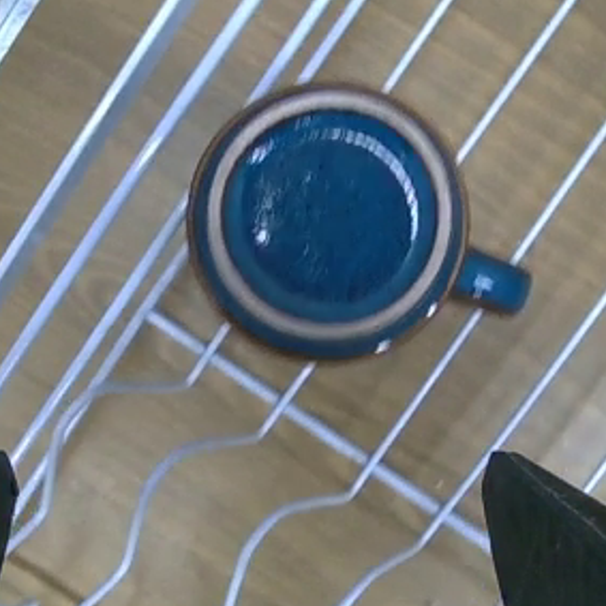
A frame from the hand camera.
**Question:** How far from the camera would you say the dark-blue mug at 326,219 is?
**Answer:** The camera sees the dark-blue mug at 326,219 at a depth of 17.3 centimetres.

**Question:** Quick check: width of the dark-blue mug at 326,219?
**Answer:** The dark-blue mug at 326,219 has a width of 5.8 centimetres.

